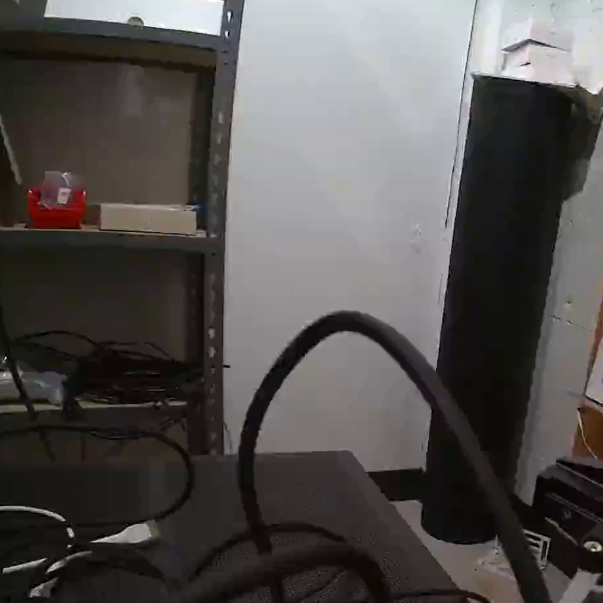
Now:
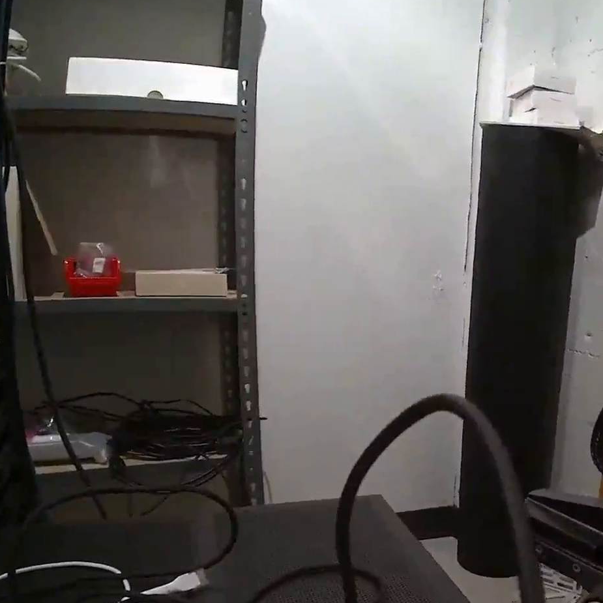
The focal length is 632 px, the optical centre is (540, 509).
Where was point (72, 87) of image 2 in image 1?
[51, 11]
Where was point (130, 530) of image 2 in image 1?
[76, 475]
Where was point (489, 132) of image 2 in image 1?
[481, 84]
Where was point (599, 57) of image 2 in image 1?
[599, 16]
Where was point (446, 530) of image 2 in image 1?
[411, 493]
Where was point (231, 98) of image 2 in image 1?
[215, 28]
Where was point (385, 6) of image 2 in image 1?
out of view
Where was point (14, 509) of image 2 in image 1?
out of view
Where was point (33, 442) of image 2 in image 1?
out of view
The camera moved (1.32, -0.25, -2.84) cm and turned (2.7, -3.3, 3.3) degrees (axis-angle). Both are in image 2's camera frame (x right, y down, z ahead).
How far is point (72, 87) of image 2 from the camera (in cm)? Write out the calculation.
Same point in image 1: (51, 11)
Lens distortion: too large to triangulate
Depth ≈ 100.1 cm
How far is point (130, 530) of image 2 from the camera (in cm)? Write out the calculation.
Same point in image 1: (76, 475)
Lens distortion: too large to triangulate
Depth ≈ 48.7 cm
